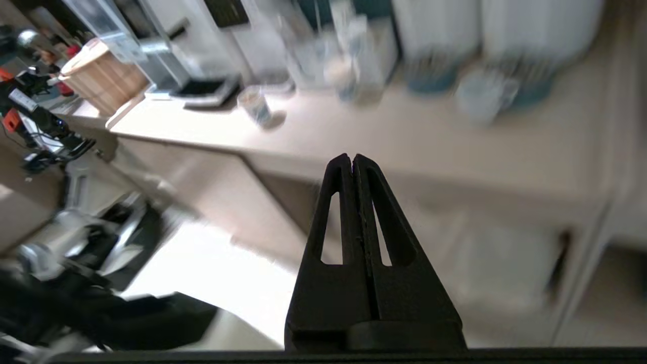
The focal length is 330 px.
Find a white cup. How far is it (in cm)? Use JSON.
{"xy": [486, 91], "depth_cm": 63.6}
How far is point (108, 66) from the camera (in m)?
1.447
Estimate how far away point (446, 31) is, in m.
0.733
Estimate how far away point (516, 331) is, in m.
0.919
